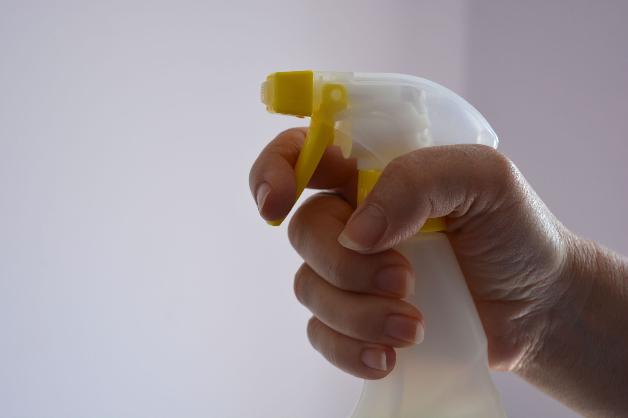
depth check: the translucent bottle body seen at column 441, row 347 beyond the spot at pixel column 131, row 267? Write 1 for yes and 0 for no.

0

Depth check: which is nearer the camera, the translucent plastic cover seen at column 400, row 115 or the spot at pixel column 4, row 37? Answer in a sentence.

It looks like the translucent plastic cover seen at column 400, row 115 is nearer.

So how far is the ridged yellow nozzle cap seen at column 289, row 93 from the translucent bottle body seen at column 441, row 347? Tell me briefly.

Approximately 12.3 cm.

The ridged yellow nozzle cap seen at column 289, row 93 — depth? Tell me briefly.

Somewhere near 27.9 cm.

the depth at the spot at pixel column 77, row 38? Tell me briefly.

Close to 38.6 cm.

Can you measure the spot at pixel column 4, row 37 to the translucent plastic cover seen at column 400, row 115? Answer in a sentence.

It's about 20.9 cm.

